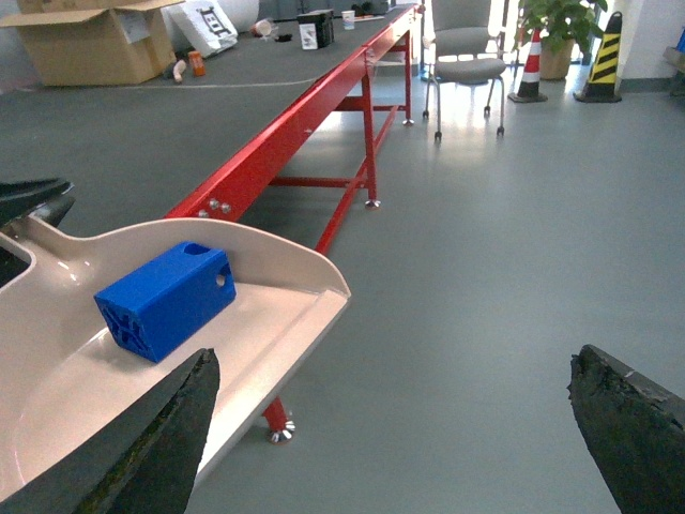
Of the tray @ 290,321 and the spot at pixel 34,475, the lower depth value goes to the spot at pixel 34,475.
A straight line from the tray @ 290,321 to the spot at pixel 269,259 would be 55 mm long.
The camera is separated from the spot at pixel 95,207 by 794 mm.
